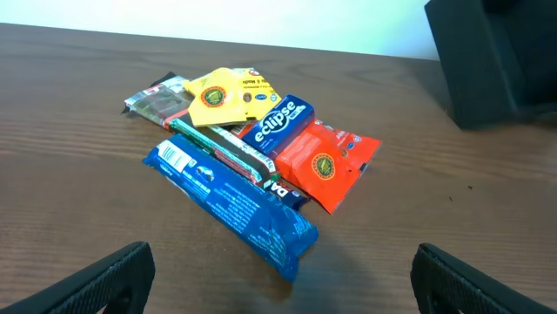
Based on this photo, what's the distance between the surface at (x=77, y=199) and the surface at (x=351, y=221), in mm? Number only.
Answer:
265
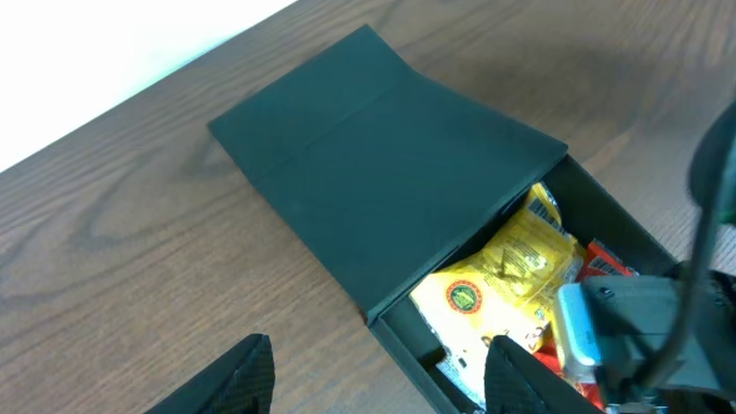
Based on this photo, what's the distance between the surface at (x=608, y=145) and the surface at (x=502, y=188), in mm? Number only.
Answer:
188
